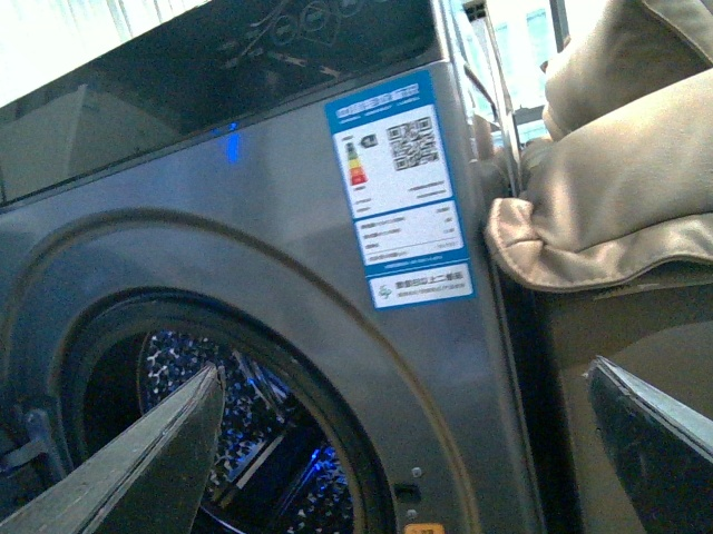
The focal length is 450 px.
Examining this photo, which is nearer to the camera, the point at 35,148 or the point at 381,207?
the point at 381,207

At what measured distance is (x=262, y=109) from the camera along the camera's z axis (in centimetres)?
27.4

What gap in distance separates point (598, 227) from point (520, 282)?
0.056 meters

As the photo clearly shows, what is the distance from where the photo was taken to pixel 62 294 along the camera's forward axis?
394 mm

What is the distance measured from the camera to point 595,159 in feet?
0.841

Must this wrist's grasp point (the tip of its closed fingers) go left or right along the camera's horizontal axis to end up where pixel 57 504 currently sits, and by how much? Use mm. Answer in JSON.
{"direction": "left", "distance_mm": 50}

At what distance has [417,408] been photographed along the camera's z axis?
301 millimetres

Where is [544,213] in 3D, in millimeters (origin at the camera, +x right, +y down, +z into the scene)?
(107, -34, 252)

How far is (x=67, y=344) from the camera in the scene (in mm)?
414

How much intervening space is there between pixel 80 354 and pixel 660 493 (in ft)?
1.509

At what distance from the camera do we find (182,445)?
0.081 metres

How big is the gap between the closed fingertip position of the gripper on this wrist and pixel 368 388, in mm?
217

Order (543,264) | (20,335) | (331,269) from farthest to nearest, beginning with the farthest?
(20,335) > (331,269) > (543,264)

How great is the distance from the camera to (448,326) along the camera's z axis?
0.896 feet

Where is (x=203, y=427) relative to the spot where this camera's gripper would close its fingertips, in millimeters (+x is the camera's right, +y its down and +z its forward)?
(-39, 9, -12)

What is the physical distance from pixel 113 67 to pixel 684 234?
371mm

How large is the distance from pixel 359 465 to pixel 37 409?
353mm

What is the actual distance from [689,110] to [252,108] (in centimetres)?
25.0

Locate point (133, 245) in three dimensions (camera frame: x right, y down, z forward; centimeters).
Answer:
(-17.5, -2.1, 34.6)

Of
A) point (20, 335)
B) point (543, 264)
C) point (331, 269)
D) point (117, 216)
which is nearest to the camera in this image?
point (543, 264)

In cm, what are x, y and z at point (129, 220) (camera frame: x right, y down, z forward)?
(-17.4, -4.0, 33.9)

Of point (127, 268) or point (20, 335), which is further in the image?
point (20, 335)

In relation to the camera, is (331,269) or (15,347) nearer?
(331,269)

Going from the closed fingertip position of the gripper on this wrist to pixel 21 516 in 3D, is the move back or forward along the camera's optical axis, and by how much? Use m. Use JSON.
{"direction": "back", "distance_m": 0.041}

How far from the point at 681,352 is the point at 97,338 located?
44.7 cm

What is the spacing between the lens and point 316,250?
28.7cm

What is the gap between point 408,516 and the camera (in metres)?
0.328
